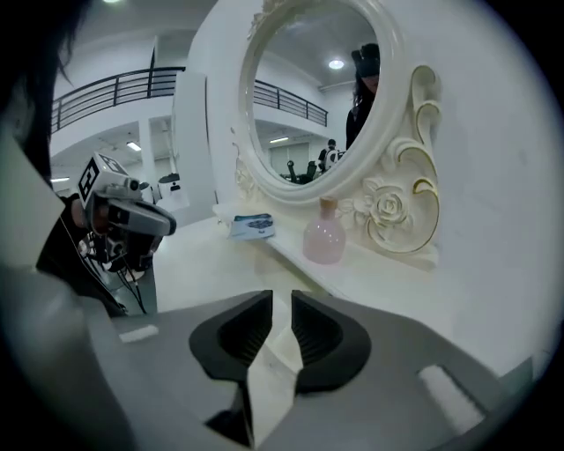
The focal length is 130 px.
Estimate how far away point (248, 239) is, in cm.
29.2
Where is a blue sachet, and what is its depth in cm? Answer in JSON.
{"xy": [252, 226], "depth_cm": 34.7}
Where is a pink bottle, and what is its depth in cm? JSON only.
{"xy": [324, 235], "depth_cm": 21.0}
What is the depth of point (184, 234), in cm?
52.1
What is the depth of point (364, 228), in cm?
23.3
